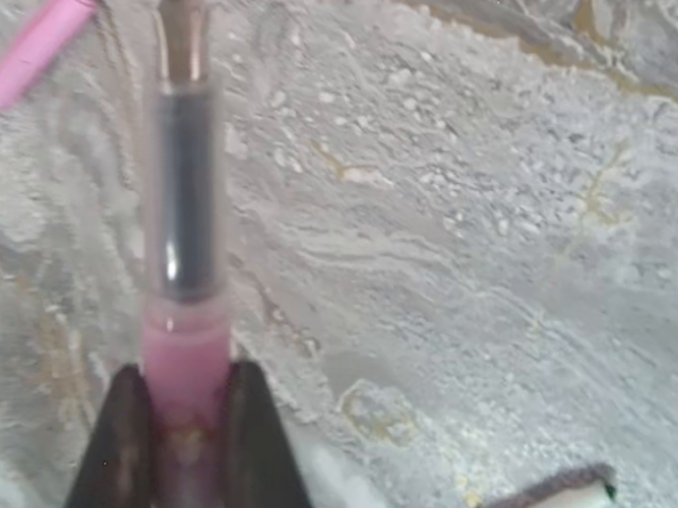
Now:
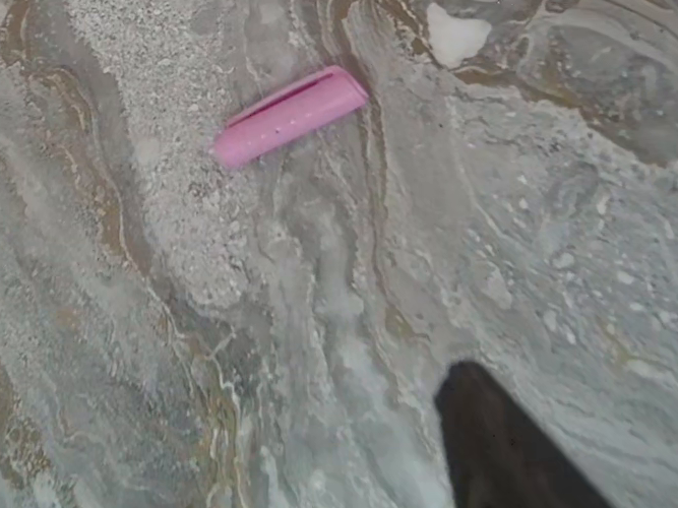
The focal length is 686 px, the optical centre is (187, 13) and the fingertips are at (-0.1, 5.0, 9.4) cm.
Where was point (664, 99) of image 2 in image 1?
out of view
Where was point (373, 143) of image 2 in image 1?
[113, 44]
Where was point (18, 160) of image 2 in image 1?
out of view
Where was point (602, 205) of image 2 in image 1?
[296, 37]
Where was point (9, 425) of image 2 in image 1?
out of view
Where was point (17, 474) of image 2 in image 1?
out of view
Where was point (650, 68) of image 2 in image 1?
out of view
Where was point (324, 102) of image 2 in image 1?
[56, 21]
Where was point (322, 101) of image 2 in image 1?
[55, 20]
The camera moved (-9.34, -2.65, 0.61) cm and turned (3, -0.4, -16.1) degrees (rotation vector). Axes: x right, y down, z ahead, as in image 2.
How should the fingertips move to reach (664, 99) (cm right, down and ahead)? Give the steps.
Match in image 1: out of view, so can't triangulate
Depth by eye ≈ 20.0 cm
Right of the camera ≈ 13.9 cm
Down from the camera ≈ 2.3 cm
Offset = (right, down, depth) - fingertips = (13.9, 2.3, 20.0) - (-0.1, 5.0, 9.4) = (14.0, -2.7, 10.6) cm
Between the fingers? no
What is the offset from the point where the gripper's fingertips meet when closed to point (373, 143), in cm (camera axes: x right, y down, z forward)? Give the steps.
Match in image 1: (113, 44)
Lens distortion: small
Without the rotation = (113, 44) rotated by (-3, 0.4, 16.1) degrees = (107, 58)
Disparity in x = 107 - 373 = -266 px
Pixels from centre = 107 - 187 = -80 px
Depth = (focal length * move right - pixels from centre * move ahead) / disparity = (686 * (-9.34) - (-80) * 0.61) / (-266) = (-6407.24 - (-48.8)) / (-266) = -6358.44 / (-266) = 23.9 cm
Right of the camera ≈ 6.5 cm
Down from the camera ≈ 4.2 cm
Offset = (right, down, depth) - fingertips = (6.5, 4.2, 23.9) - (-0.1, 5.0, 9.4) = (6.6, -0.8, 14.5) cm
Between the fingers? no
